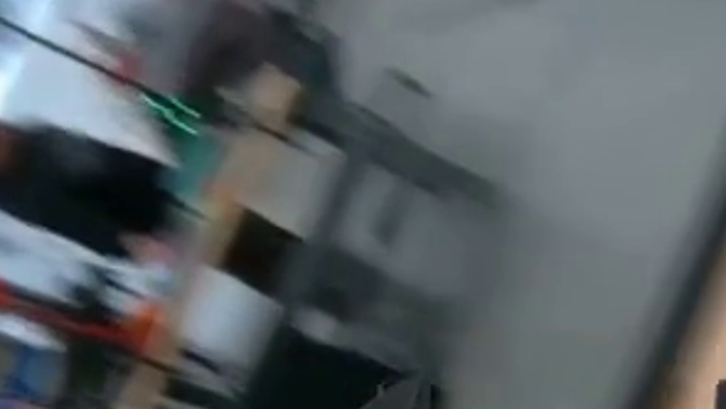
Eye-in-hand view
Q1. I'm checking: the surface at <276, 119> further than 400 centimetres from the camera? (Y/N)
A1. N.

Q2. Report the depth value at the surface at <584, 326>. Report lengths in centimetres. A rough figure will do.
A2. 204 centimetres.

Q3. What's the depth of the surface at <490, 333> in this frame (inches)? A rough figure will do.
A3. 98 inches.

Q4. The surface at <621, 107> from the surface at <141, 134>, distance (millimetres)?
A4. 2212 millimetres.

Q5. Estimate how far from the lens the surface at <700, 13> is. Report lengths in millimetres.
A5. 2190 millimetres.

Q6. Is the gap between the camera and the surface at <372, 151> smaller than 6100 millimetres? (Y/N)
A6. Y.

